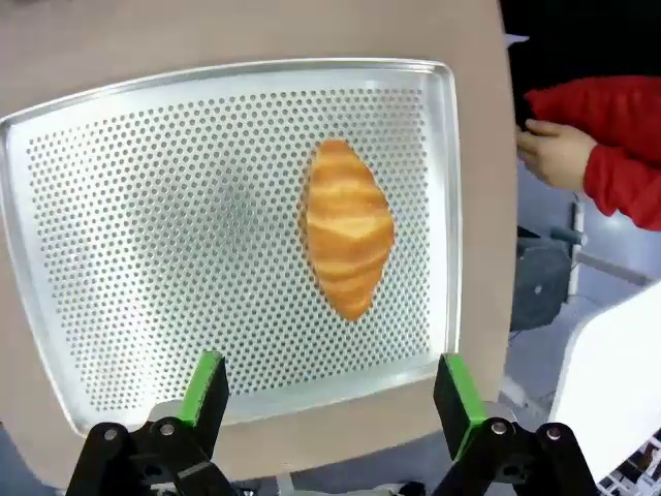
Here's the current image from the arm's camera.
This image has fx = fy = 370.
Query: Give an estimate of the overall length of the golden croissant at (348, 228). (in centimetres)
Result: approx. 14.3 centimetres
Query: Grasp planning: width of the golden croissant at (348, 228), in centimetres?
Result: approx. 7.1 centimetres
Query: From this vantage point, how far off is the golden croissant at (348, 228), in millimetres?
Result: approx. 267 millimetres
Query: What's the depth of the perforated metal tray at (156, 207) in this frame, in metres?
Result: approx. 0.272 metres
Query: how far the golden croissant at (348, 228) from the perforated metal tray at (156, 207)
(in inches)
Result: approx. 6.0 inches
